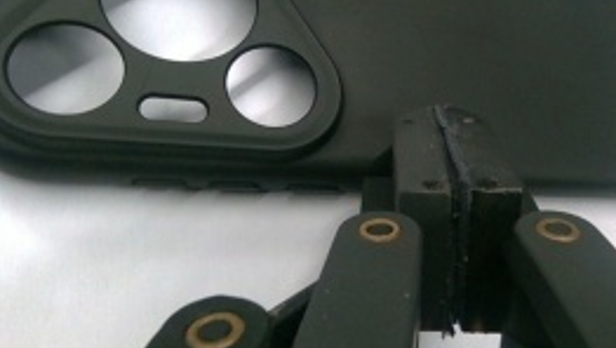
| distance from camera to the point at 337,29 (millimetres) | 117 |
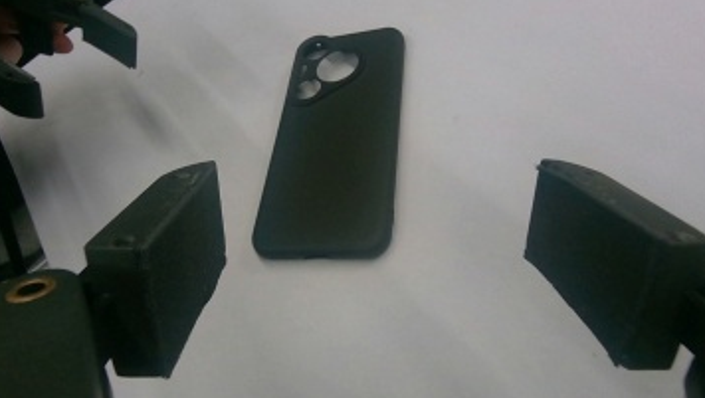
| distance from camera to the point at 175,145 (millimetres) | 307 |
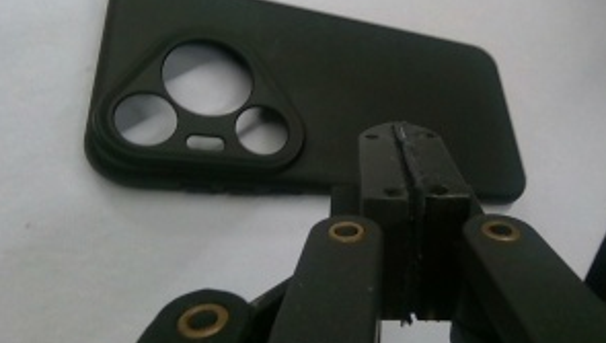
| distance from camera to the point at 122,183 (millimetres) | 142 |
